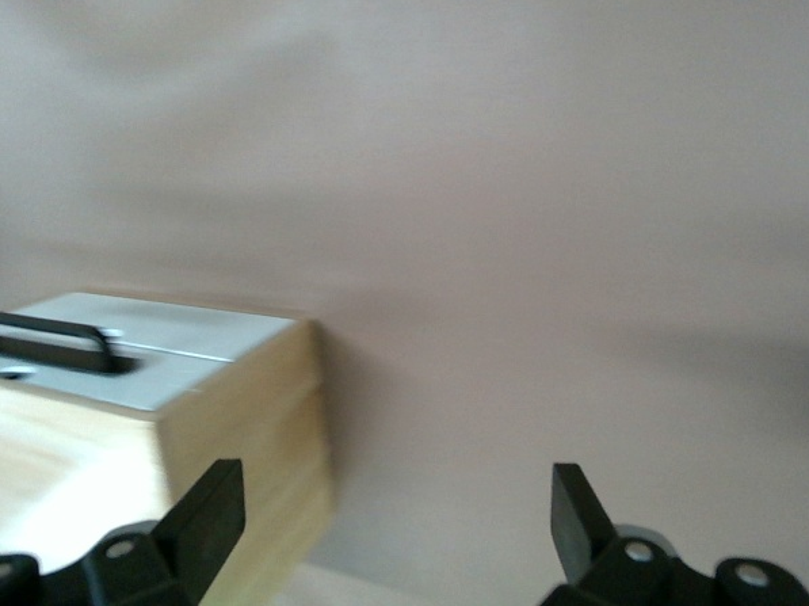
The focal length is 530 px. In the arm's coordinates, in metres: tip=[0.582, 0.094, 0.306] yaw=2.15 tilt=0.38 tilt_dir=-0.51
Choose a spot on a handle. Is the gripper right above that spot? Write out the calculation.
Handle: pixel (54, 324)
Where the gripper would land: (542, 254)
Gap right in the picture: about -0.386 m
Gap up in the picture: about -0.052 m
Picture right, in the arm's axes = (cos(yaw), sin(yaw)) = (cos(2.15), sin(2.15)) = (-0.547, 0.837)
Picture up, in the arm's axes = (-sin(yaw), cos(yaw)) = (-0.837, -0.547)
Move = gap right * picture right + gap up * picture up = -0.386 * (-0.547, 0.837) + (-0.052) * (-0.837, -0.547) = (0.255, -0.295) m
Target = tip + move = (0.582, 0.094) + (0.255, -0.295) = (0.837, -0.201) m
Distance to move = sqrt(0.255^2 + (-0.295)^2) = 0.390 m
Lined up (within 0.02 m)? 0.390 >= 0.02, so no
